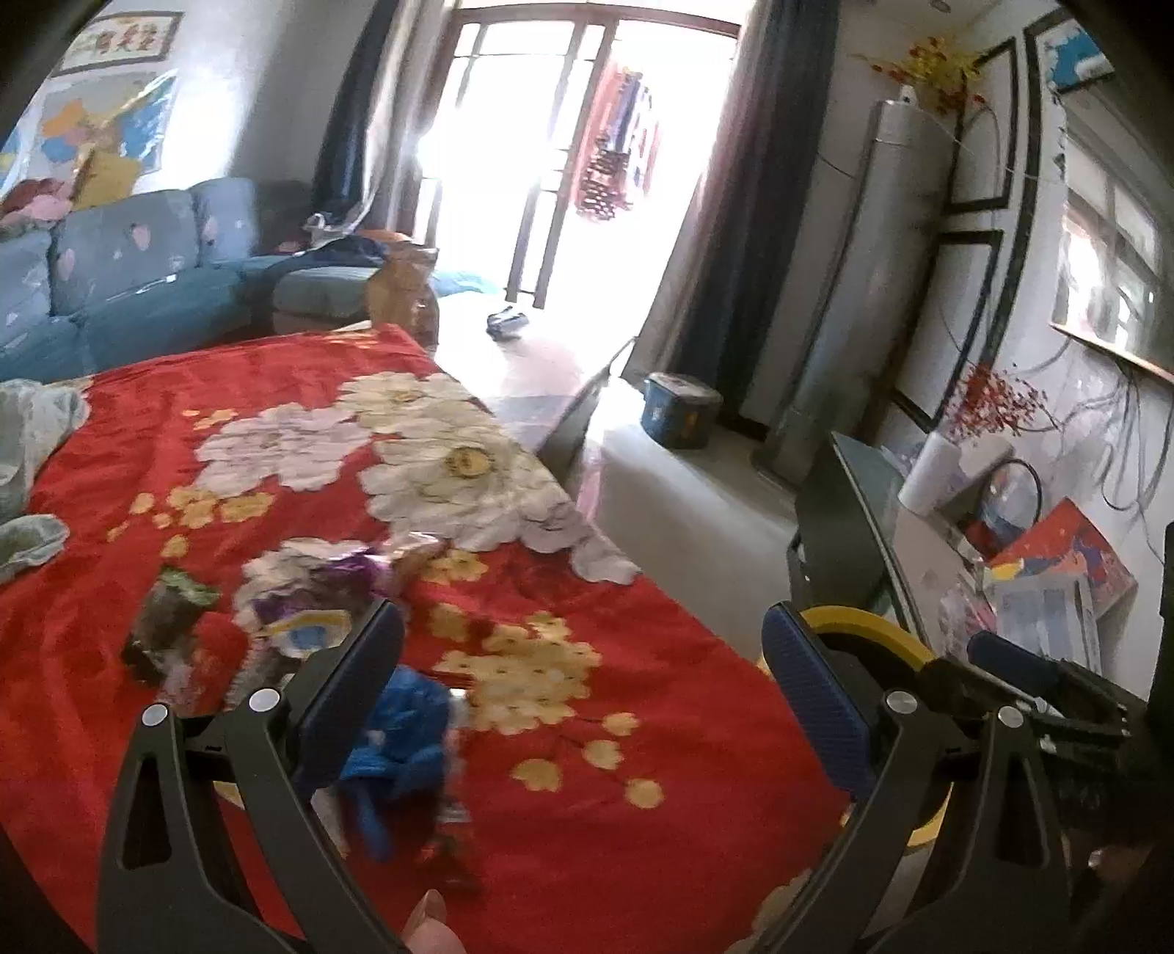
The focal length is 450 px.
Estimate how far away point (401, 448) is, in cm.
35.5
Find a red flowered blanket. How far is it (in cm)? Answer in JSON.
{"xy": [601, 742], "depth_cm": 19.1}
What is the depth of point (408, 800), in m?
0.127
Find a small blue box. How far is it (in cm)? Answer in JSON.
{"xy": [679, 400], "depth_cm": 176.3}
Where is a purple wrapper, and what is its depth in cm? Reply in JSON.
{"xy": [330, 580], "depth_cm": 20.2}
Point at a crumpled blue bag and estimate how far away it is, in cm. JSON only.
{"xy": [403, 734], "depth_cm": 14.0}
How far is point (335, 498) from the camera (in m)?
0.287
